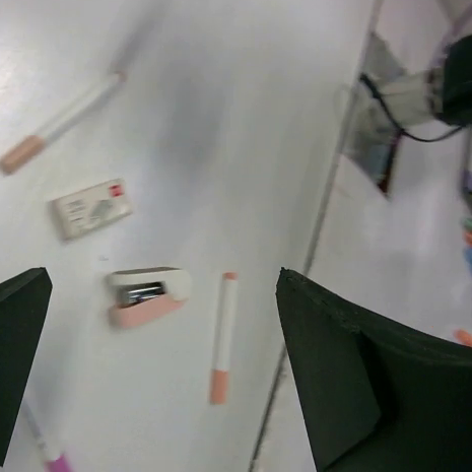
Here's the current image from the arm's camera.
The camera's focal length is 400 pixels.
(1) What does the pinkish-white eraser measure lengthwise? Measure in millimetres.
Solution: 56 mm
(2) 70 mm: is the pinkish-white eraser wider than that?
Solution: No
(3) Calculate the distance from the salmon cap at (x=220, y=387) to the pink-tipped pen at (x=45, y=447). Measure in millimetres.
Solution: 166 mm
